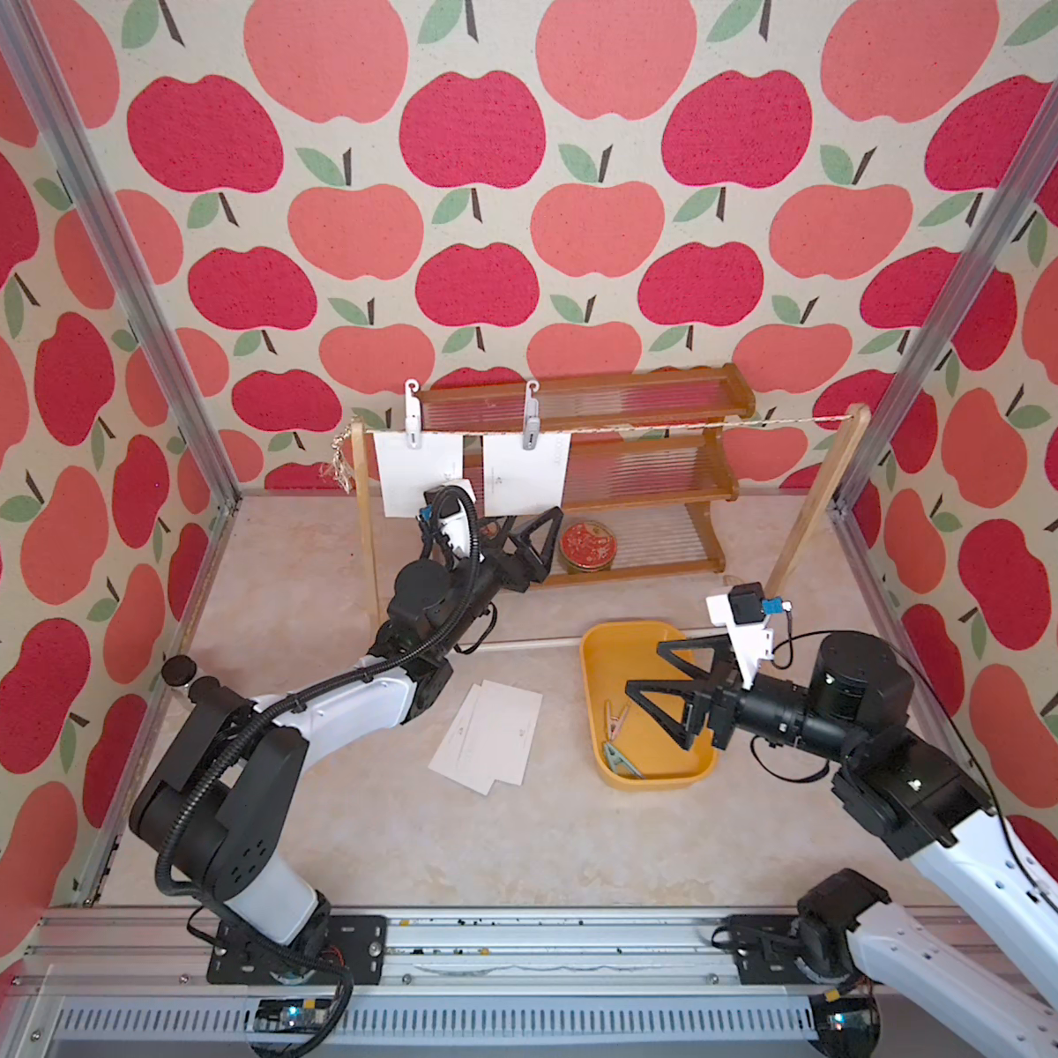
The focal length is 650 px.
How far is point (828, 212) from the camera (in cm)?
89.0
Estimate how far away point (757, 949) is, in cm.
74.9
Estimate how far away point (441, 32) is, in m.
0.750
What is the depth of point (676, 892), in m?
0.798
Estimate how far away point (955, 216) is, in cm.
88.4
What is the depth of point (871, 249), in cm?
92.7
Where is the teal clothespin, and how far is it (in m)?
(614, 758), 0.890 m
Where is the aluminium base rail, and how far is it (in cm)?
(452, 972), 74.2 cm
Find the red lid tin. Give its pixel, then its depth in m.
(585, 546), 1.102 m
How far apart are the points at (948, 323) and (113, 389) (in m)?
1.232
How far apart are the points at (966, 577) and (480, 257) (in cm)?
85.7
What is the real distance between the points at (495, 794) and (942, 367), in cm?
93.6
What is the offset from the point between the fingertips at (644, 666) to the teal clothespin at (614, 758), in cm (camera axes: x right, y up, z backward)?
0.6, -16.5, -22.0
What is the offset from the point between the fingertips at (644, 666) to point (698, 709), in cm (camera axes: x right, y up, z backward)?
2.7, -2.1, 9.5
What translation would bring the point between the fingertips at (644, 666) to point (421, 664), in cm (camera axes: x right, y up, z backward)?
-23.3, 0.1, -0.9
